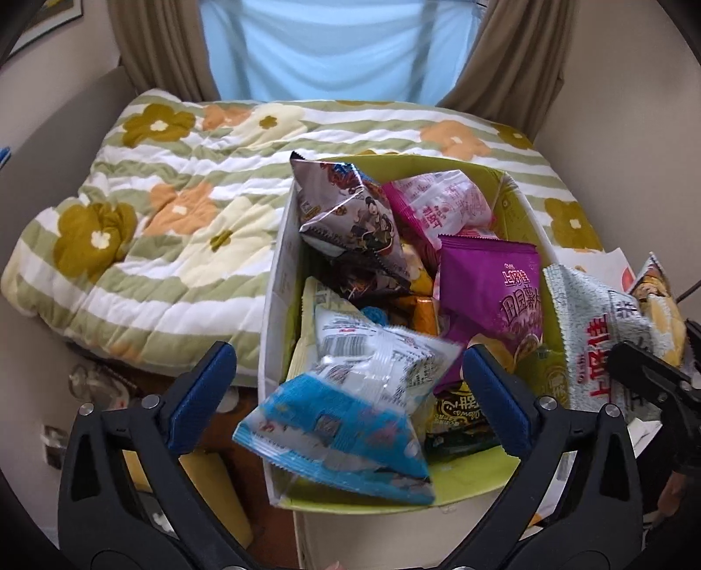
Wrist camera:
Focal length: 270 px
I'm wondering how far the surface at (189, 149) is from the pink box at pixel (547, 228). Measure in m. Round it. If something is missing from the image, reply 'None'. None
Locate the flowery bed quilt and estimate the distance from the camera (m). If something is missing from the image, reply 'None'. (175, 211), 0.60 meters
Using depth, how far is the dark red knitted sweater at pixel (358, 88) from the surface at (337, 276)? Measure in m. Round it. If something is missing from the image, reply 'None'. None
